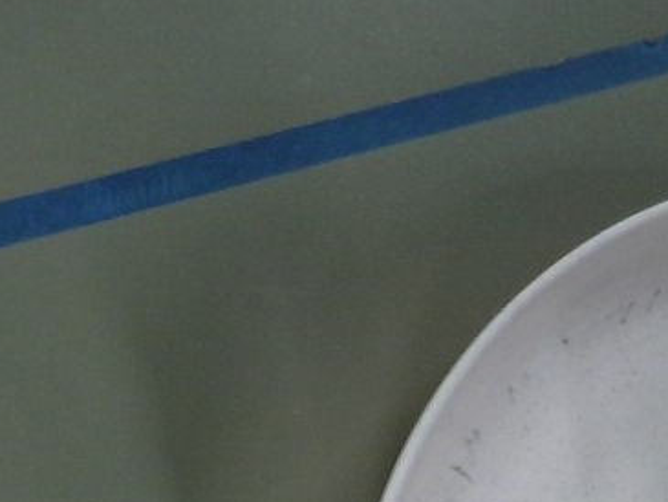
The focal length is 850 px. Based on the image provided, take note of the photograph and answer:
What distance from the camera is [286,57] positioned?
0.205 metres

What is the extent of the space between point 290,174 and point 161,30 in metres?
0.044

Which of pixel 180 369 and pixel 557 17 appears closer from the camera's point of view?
pixel 180 369

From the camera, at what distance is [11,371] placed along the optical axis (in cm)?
18.1

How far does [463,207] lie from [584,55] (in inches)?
2.00

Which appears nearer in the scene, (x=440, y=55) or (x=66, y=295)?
(x=66, y=295)

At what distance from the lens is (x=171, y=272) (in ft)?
0.630

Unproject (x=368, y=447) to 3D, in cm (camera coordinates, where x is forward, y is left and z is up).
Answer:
(19.8, -0.8, -4.6)

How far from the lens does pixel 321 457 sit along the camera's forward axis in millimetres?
195

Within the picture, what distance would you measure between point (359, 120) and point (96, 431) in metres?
0.095

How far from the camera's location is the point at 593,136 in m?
0.222

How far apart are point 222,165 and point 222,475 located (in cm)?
7.1

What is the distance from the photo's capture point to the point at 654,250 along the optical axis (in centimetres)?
20.0

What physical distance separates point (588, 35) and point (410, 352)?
9.2cm

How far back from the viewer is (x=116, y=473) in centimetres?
18.3

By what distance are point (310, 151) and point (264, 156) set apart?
1.1cm

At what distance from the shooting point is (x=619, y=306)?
8.07 inches

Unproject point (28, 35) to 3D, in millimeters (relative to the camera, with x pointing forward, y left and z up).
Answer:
(191, 68, 48)

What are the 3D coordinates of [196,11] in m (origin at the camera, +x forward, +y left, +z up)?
(0.201, 0.032, 0.055)

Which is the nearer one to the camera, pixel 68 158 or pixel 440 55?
pixel 68 158

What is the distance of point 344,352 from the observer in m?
0.200
